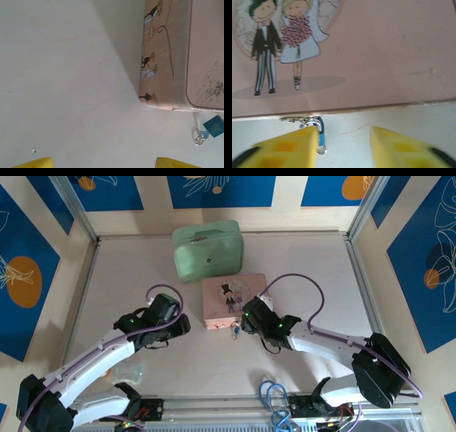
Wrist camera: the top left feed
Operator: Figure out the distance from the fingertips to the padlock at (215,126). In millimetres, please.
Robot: 222
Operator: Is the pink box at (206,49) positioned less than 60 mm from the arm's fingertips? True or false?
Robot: false
